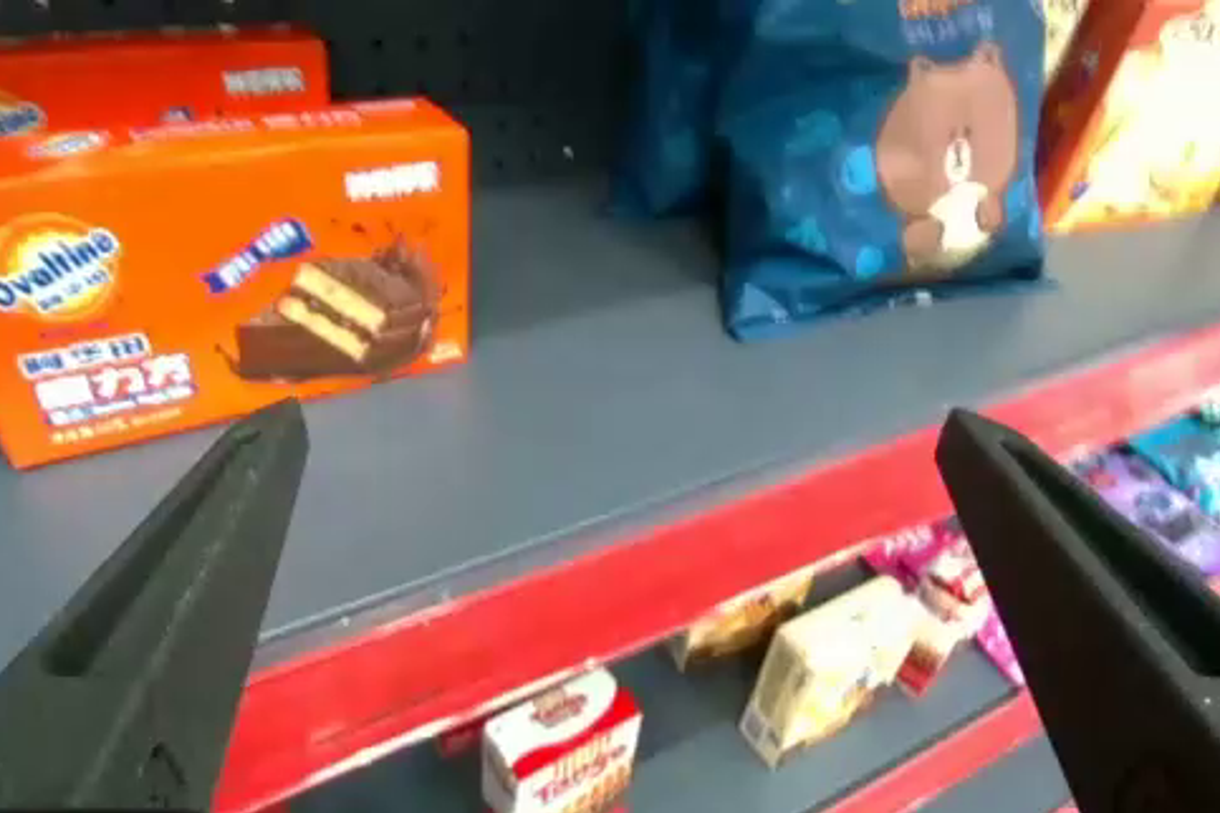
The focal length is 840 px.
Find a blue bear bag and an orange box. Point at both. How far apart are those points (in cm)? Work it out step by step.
Blue bear bag: at (880, 92), depth: about 38.2 cm
Orange box: at (188, 268), depth: about 29.1 cm
Offset in the image plane: about 29.1 cm
Depth offset = 38.2 - 29.1 = 9.1 cm
Straight-line distance = sqrt(offset in the image plane^2 + depth offset^2) = sqrt(29.1^2 + 9.1^2) = 30.5 cm
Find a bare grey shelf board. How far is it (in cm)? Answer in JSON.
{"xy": [610, 420], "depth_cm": 34.6}
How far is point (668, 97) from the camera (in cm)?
46.8
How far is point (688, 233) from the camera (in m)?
0.503
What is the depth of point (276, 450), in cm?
11.2
